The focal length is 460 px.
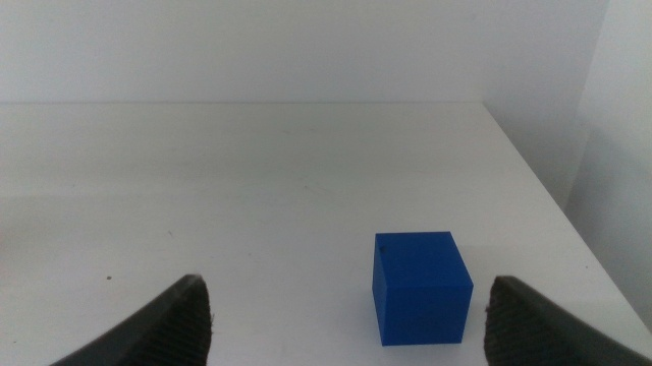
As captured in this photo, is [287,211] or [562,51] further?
[562,51]

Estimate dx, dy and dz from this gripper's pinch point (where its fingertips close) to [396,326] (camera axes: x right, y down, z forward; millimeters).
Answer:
(39, 52, 154)

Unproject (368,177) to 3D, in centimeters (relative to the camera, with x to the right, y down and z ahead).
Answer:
(4.9, -0.8, 46.1)

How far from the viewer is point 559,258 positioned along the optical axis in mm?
350

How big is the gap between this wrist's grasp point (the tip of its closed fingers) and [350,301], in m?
0.205

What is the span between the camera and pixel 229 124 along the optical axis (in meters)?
0.576

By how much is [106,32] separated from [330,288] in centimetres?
47.1

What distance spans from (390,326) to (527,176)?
263 millimetres

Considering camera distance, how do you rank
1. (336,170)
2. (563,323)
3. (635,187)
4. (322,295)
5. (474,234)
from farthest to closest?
1. (635,187)
2. (336,170)
3. (474,234)
4. (322,295)
5. (563,323)

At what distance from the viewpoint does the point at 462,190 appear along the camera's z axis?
43.7cm

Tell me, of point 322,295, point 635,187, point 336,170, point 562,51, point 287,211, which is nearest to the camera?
point 322,295

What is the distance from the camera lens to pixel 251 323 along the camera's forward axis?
303 millimetres

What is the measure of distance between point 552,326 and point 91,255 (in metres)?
0.355

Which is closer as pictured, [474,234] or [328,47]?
[474,234]

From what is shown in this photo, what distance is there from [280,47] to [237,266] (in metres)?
0.349

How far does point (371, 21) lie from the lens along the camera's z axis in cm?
58.4

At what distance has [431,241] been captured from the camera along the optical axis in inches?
11.39

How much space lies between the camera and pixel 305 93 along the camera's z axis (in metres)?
0.633

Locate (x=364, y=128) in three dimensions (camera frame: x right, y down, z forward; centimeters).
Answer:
(5.5, -7.0, 56.3)

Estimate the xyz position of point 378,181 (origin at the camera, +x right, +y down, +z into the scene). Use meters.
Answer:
(0.059, -0.004, 0.454)

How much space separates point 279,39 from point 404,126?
0.648 ft

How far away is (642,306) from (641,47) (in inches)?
11.63

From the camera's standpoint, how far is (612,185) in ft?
1.912

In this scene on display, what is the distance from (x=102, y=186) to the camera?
451mm

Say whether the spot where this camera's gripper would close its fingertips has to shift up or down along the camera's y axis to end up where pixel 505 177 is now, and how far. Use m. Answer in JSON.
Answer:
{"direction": "up", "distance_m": 0.040}

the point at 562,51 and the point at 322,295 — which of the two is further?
the point at 562,51

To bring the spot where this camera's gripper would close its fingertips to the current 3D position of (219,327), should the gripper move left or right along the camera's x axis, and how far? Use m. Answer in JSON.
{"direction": "left", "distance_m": 0.072}
